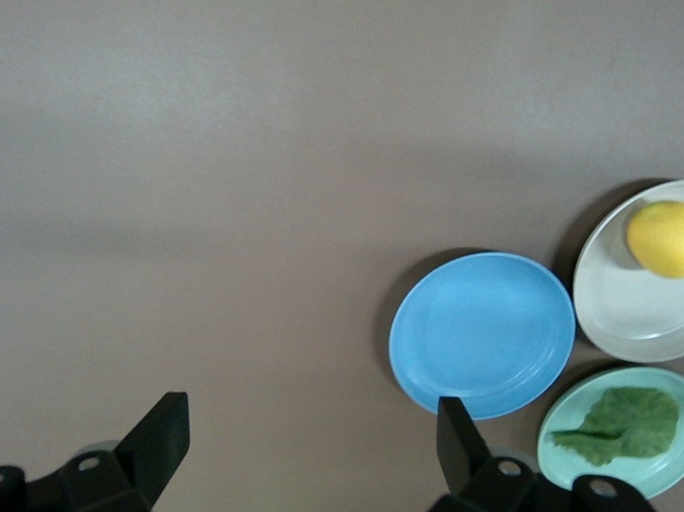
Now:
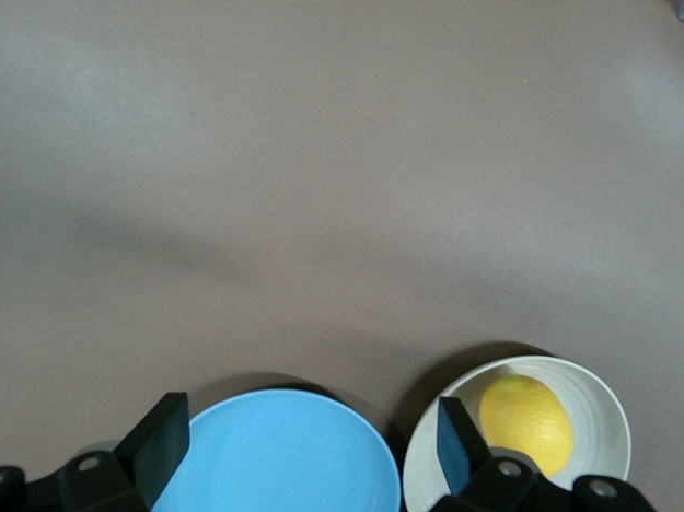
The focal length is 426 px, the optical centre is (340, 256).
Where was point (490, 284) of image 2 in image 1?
[618, 135]
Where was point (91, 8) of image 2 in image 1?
[268, 2]
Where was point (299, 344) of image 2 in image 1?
[471, 220]
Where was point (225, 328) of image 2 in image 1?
[414, 221]
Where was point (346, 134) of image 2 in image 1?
[478, 42]
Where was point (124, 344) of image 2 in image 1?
[343, 250]
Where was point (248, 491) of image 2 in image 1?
[454, 338]
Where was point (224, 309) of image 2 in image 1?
[410, 207]
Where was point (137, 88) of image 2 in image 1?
[313, 53]
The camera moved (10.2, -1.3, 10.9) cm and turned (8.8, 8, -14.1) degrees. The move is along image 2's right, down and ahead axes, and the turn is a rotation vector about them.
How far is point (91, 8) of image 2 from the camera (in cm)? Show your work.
Match in image 1: (268, 2)
Lens distortion: small
With the camera's turn undone = (268, 2) rotated by (-8.8, -8, 14.1) degrees = (267, 63)
Disparity in x = 267 - 91 = 176 px
Pixels from centre = 267 - 340 = -73 px
Depth = (focal length * move right - pixels from centre * move ahead) / disparity = (426 * 10.2 - (-73) * 10.9) / 176 = (4345.2 - (-795.7)) / 176 = 5140.9 / 176 = 29.2 cm
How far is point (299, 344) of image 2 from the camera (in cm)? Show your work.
Match in image 1: (471, 220)
Lens distortion: small
With the camera's turn undone = (471, 220) rotated by (-8.8, -8, 14.1) degrees = (406, 310)
Disparity in x = 406 - 299 = 107 px
Pixels from centre = 406 - 340 = 66 px
Depth = (focal length * move right - pixels from centre * move ahead) / disparity = (426 * 10.2 - 66 * 10.9) / 107 = (4345.2 - 719.4) / 107 = 3625.8 / 107 = 33.9 cm
